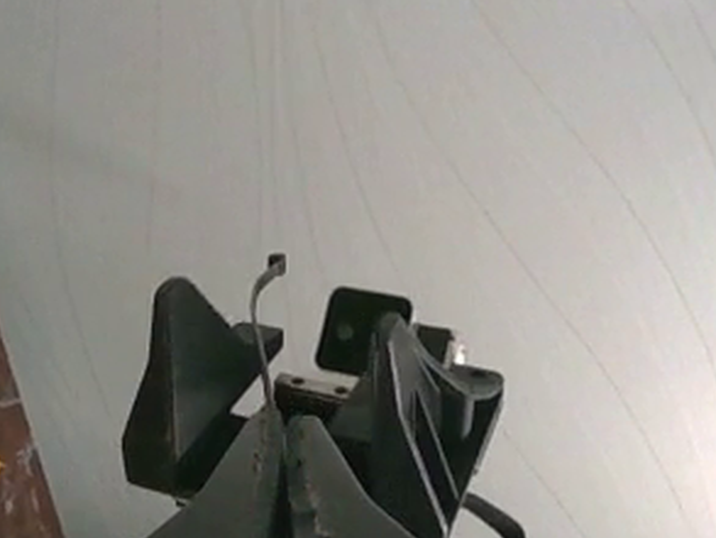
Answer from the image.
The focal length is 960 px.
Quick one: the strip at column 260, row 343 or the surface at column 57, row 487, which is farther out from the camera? surface at column 57, row 487
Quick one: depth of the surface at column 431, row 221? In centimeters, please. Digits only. 79.6
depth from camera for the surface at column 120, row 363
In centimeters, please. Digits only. 82.3
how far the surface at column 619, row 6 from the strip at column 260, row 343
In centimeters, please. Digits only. 53.5
